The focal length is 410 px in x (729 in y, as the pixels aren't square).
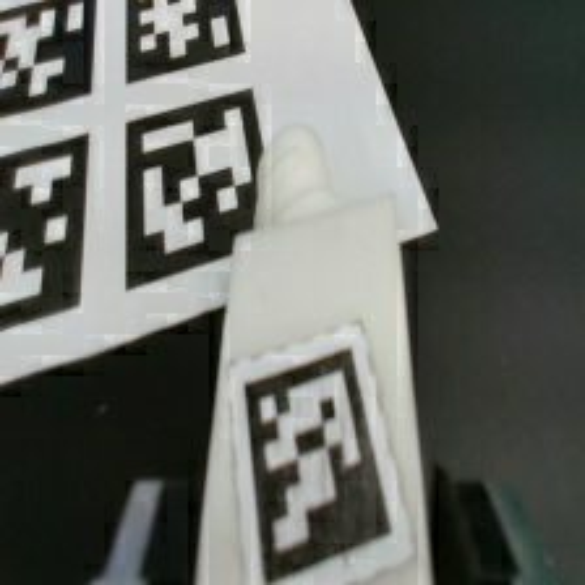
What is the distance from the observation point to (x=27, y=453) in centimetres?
10.6

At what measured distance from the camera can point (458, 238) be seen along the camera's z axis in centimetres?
13.3

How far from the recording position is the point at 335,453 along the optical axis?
2.65 inches

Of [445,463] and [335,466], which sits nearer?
[335,466]

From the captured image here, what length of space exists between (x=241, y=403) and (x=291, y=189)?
0.142 feet

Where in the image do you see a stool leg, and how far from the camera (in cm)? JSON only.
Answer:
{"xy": [314, 393], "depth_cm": 7.2}

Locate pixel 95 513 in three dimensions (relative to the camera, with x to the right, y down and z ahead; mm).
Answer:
(-49, 31, 100)

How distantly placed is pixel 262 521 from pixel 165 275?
0.077 metres

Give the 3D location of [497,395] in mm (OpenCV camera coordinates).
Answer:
(54, 16, 111)

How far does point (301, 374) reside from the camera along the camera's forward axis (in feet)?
0.240

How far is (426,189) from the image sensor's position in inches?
5.58

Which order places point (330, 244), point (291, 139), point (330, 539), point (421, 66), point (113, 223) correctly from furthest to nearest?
point (421, 66) > point (113, 223) > point (291, 139) > point (330, 244) > point (330, 539)

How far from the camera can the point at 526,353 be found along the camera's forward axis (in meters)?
0.116

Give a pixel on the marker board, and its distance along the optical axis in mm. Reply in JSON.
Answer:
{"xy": [131, 158], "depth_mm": 149}

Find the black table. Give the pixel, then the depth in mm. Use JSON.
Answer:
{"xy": [497, 210], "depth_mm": 138}

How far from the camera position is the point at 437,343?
118 millimetres

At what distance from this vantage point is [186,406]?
0.364ft

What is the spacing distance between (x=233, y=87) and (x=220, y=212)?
0.040m

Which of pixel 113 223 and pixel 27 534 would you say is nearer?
pixel 27 534
